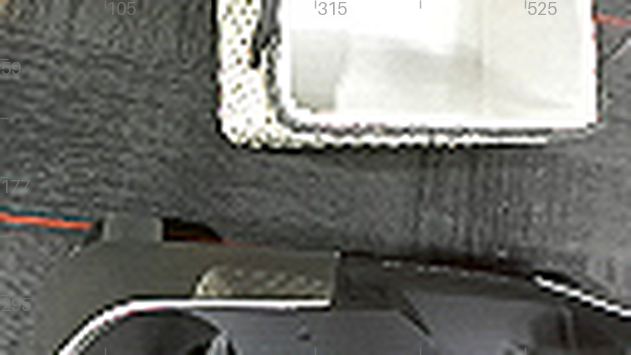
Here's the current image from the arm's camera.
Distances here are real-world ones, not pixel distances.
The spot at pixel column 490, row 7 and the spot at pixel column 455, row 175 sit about 23.3 centimetres from each other.
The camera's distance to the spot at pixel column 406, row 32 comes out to 59.8 centimetres.
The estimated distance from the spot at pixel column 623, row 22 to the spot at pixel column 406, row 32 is 46.1 centimetres.
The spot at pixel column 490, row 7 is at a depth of 61.2 centimetres.
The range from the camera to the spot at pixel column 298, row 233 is 55.3 centimetres.
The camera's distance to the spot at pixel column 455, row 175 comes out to 65.4 centimetres.
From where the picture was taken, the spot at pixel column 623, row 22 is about 79.8 centimetres away.
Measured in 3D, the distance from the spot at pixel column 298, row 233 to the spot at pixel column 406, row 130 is 20.2 centimetres.
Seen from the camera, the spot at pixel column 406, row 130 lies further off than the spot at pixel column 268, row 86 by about 5.8 centimetres.
